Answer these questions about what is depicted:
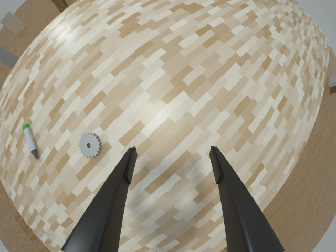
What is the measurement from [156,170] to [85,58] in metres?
0.250

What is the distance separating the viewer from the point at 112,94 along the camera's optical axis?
22.8 cm

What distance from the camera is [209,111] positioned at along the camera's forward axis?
9.22 inches

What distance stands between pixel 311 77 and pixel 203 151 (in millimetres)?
414

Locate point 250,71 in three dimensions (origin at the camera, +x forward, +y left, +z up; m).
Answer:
(0.245, -0.166, 0.110)

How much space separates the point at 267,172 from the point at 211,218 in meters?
0.143

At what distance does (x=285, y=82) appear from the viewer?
0.819 feet

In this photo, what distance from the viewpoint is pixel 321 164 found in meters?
1.226

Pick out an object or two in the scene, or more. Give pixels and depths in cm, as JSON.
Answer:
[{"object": "marker", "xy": [30, 140], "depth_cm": 19.9}, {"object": "gear", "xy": [87, 146], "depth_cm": 20.9}]

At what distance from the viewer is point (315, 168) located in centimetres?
121.4

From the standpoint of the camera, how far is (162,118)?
229 mm

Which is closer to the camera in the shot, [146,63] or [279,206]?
[146,63]

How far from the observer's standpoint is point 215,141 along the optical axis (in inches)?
9.10

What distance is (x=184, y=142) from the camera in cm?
22.9

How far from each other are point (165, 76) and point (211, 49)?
0.354 ft

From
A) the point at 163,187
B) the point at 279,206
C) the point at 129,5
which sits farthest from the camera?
the point at 279,206

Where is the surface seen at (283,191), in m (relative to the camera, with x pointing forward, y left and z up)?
(1.166, -1.331, -0.755)

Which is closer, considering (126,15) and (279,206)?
(126,15)
